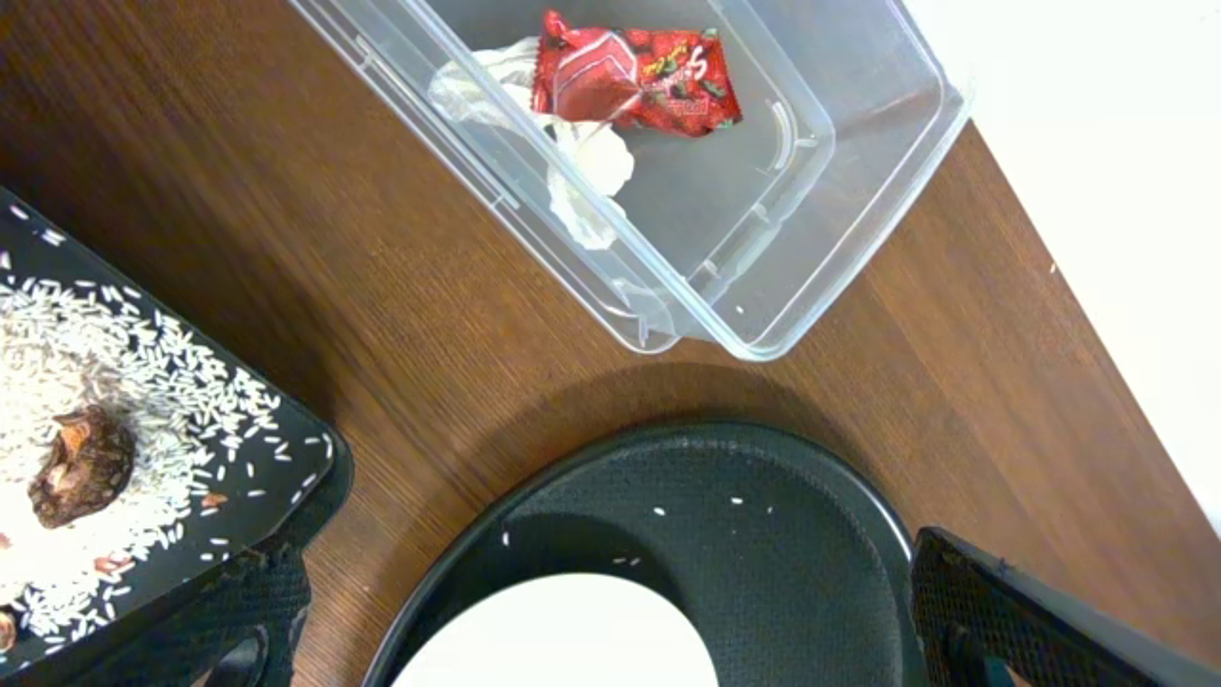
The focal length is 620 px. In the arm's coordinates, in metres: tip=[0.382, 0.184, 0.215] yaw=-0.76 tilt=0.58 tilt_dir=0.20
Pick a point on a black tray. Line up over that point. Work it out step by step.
Black tray: pixel (48, 256)
Going straight down, the gripper lands at: (448, 415)
Offset right in the image ≈ -0.155 m
Offset up in the image ≈ 0.066 m
Image right, in the arm's axes = (cos(yaw), sin(yaw)) = (cos(-0.76), sin(-0.76)) = (0.725, -0.689)
Image up, in the arm's axes = (-sin(yaw), cos(yaw)) = (0.689, 0.725)
Move = offset right × image right + offset up × image up = -0.155 × (0.725, -0.689) + 0.066 × (0.689, 0.725) = (-0.067, 0.155) m
New position = tip + move = (0.382, 0.184) + (-0.067, 0.155) = (0.315, 0.339) m
Distance to move = √((-0.067)² + 0.155²) = 0.169 m
Lined up before moving (within 0.02 m)? 0.169 ≥ 0.02, so no
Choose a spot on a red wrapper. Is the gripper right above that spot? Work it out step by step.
Red wrapper: pixel (634, 77)
Going straight down, the gripper lands at: (448, 415)
Offset right in the image ≈ 0.082 m
Offset up in the image ≈ 0.166 m
Image right, in the arm's axes = (cos(yaw), sin(yaw)) = (cos(-0.76), sin(-0.76)) = (0.725, -0.689)
Image up, in the arm's axes = (-sin(yaw), cos(yaw)) = (0.689, 0.725)
Move = offset right × image right + offset up × image up = 0.082 × (0.725, -0.689) + 0.166 × (0.689, 0.725) = (0.174, 0.064) m
New position = tip + move = (0.382, 0.184) + (0.174, 0.064) = (0.556, 0.248) m
Distance to move = √(0.174² + 0.064²) = 0.185 m
Lined up (within 0.02 m)? 0.185 ≥ 0.02, so no
